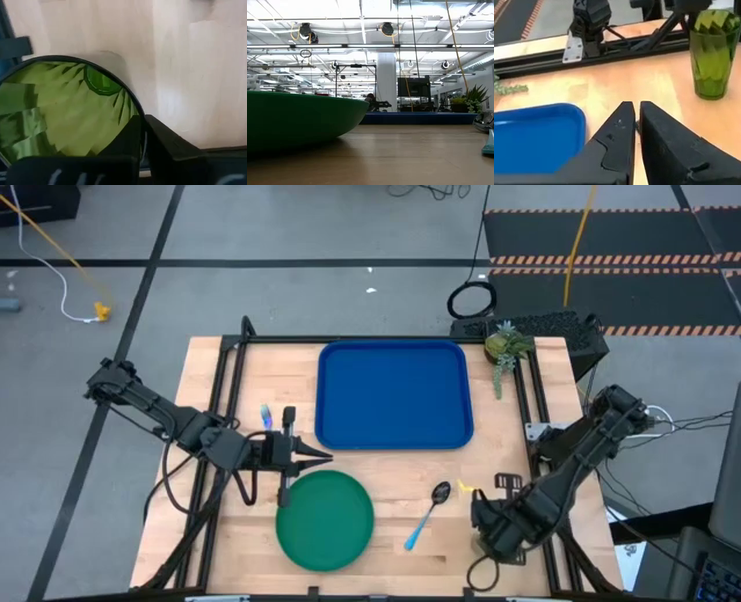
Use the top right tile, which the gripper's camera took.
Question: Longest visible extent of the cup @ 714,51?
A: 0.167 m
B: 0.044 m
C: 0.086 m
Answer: A

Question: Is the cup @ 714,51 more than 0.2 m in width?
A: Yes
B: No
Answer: B

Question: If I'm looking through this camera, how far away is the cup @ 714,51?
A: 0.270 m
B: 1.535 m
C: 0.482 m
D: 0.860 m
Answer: C

